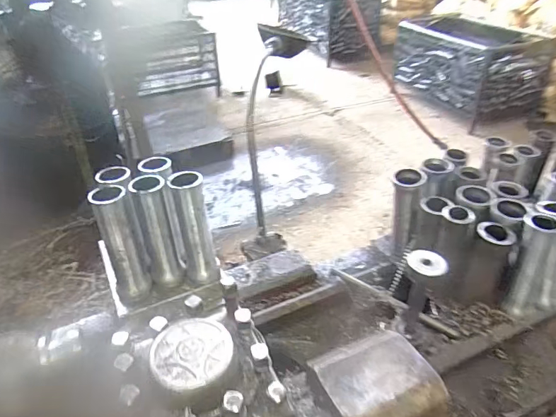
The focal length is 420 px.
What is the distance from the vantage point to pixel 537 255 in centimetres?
66.1

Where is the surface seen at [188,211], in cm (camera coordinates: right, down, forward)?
(-13.8, 0.5, 65.2)

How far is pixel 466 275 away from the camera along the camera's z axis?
729 mm

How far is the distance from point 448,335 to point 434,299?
0.078 m

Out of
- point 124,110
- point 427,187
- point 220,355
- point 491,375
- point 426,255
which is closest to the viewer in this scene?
point 220,355

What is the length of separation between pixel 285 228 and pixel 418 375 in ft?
5.821

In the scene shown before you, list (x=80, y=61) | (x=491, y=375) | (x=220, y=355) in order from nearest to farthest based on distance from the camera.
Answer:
1. (x=220, y=355)
2. (x=491, y=375)
3. (x=80, y=61)

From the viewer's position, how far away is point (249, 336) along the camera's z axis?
18.58 inches

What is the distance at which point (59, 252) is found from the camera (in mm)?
2071

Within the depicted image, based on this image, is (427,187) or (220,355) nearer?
(220,355)

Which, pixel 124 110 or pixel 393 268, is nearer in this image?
pixel 393 268

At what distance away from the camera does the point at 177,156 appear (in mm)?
2824

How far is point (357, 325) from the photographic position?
30.51 inches

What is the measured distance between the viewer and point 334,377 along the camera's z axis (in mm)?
518

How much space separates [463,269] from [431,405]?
0.296m

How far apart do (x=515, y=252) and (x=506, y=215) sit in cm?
6.2

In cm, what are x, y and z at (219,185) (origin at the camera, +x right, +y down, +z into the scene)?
(-36.3, -14.3, 262.8)

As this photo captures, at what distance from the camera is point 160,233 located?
2.226 feet

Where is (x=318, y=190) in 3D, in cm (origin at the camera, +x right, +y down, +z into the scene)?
(24.8, -11.0, 257.0)

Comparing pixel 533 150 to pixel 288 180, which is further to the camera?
pixel 288 180

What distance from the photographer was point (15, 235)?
77.77 inches

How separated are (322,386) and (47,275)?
1700mm

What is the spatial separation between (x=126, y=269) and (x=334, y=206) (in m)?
1.913
